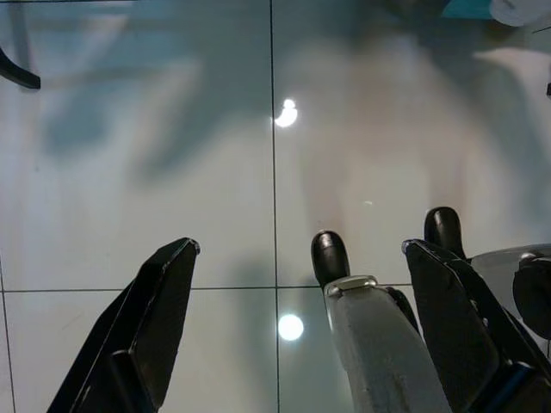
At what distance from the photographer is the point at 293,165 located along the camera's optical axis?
695 mm

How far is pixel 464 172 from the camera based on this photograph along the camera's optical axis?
0.697m

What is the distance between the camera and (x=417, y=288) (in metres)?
0.109

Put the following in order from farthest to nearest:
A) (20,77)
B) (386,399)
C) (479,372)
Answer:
(20,77) > (386,399) > (479,372)

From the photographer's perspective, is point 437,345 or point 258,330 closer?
point 437,345

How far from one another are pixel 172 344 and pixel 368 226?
63.9cm

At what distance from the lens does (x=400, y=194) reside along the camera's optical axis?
69.3 cm

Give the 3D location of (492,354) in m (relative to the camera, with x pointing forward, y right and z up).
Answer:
(0.068, 0.041, -0.029)

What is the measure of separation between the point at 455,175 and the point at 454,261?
681 millimetres

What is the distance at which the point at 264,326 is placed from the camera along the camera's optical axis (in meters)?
0.715

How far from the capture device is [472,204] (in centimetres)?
69.6

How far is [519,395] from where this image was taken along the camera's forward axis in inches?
2.73

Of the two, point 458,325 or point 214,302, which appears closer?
point 458,325

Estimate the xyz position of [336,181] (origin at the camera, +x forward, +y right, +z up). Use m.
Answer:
(0.693, 0.109, 0.044)

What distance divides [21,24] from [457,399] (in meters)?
0.944

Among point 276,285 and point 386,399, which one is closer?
point 386,399

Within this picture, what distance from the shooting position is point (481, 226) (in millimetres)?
697

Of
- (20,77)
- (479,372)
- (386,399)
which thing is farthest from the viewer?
(20,77)

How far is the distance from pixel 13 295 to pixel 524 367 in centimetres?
94.1

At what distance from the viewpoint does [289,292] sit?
27.98 inches

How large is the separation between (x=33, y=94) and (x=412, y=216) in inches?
32.07

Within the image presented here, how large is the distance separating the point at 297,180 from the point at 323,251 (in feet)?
0.486

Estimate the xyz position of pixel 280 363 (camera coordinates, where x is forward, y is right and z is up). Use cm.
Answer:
(72.2, -0.2, -33.0)
